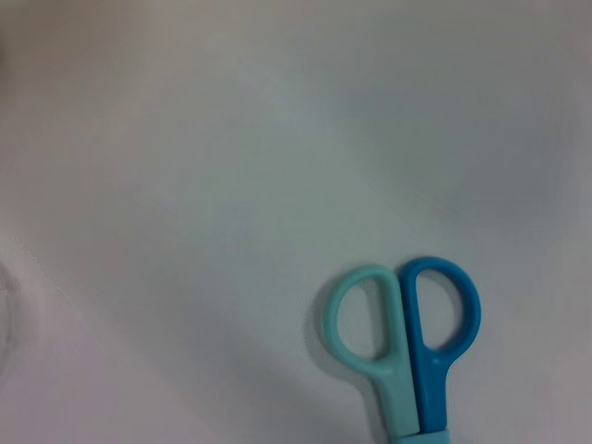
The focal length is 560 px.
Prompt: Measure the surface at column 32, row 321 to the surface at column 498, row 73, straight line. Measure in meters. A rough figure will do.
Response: 0.17 m.

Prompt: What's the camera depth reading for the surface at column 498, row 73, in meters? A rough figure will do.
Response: 0.19 m.

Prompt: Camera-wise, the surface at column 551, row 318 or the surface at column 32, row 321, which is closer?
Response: The surface at column 32, row 321.

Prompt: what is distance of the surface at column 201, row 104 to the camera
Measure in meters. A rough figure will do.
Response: 0.18 m.

